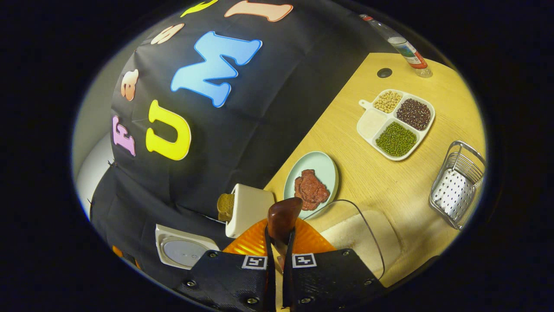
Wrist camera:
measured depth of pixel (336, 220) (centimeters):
25.6
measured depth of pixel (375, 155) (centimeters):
23.5
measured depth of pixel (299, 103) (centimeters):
47.9
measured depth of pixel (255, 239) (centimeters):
9.1
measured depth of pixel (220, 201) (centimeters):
40.7
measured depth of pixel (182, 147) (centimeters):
55.2
